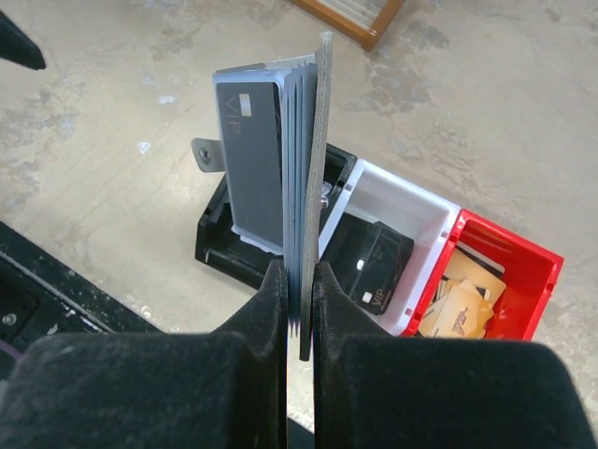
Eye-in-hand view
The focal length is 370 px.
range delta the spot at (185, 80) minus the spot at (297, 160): 0.38 m
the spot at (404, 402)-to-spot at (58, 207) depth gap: 0.44 m
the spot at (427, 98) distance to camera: 0.48 m
